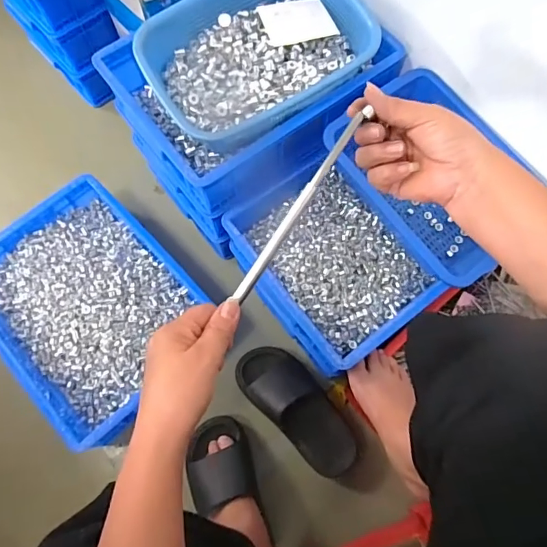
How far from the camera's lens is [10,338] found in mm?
812

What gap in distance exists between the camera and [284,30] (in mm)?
721

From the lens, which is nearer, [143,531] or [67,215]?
[143,531]

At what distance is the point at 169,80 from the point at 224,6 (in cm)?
15.2

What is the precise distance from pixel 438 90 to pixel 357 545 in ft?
2.355

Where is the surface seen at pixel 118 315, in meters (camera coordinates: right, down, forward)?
(-0.270, 0.071, 0.809)

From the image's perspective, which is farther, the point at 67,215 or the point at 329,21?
the point at 67,215

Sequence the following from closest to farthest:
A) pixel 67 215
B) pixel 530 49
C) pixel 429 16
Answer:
pixel 530 49 < pixel 429 16 < pixel 67 215

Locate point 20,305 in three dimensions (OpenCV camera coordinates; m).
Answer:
(-0.456, 0.055, 0.835)

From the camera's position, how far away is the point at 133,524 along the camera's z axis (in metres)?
0.323

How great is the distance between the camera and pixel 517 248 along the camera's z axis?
1.163 ft

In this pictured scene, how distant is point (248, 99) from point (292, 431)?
537 mm

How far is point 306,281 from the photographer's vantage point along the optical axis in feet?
2.370

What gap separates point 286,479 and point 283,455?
0.038 metres

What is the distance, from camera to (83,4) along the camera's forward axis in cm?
83.9

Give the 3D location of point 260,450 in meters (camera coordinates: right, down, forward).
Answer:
(-0.021, 0.311, 0.824)

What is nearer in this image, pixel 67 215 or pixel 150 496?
pixel 150 496

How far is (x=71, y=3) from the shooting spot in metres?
0.828

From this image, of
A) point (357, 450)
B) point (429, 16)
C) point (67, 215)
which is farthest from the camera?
point (67, 215)

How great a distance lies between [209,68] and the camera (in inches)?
28.59

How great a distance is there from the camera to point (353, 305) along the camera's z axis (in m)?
0.721

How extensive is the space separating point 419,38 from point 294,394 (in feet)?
2.008

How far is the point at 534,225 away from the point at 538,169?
0.423 m
